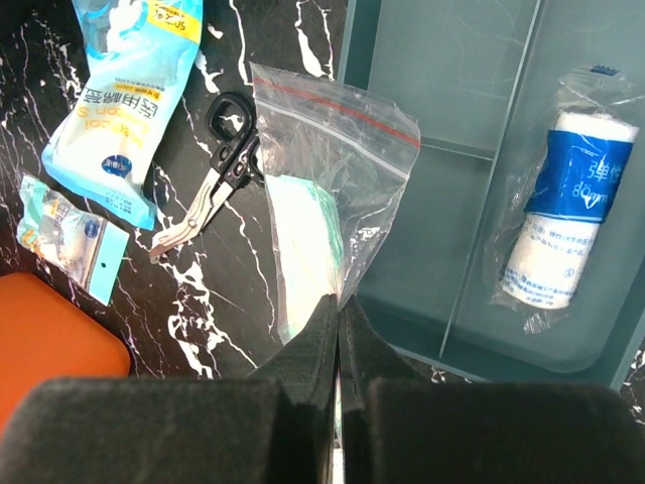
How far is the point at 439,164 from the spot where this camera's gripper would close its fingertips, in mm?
107

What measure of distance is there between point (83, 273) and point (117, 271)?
1.42 inches

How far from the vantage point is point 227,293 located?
312mm

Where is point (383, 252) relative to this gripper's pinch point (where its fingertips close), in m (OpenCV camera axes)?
(0.029, -0.015, 0.098)

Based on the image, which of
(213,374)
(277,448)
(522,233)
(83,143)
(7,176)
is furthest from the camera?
(7,176)

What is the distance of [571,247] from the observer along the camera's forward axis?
0.173 metres

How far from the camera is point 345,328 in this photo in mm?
110

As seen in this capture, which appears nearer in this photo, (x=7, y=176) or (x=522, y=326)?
(x=522, y=326)

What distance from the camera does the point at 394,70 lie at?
217 millimetres

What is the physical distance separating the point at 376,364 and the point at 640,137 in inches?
6.68

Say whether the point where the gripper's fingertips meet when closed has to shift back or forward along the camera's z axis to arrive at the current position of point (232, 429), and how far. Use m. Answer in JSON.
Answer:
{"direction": "back", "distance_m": 0.117}

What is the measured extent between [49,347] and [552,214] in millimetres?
362

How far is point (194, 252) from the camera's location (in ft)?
1.035

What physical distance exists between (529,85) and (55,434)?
212 millimetres

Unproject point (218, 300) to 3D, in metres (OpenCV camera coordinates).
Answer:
(-0.075, 0.042, 0.318)

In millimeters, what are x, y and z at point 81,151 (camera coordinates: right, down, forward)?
(-156, -58, 289)

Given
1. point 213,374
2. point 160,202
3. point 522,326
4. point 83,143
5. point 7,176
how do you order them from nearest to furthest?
point 522,326
point 83,143
point 160,202
point 213,374
point 7,176

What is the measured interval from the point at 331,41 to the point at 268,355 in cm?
20.7

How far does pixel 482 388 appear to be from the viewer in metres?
0.033

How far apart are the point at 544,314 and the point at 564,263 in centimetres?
3.8

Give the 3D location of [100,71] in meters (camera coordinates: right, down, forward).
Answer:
(-0.127, -0.098, 0.257)

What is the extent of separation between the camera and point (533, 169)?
19.8 centimetres

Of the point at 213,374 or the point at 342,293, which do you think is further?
the point at 213,374

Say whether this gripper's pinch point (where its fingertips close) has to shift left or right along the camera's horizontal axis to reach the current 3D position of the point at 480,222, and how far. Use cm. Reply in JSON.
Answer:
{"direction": "right", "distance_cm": 6.9}

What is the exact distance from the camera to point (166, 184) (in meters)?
0.309

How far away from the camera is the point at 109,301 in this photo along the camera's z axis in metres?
0.376

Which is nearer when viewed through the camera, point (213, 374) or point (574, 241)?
point (574, 241)
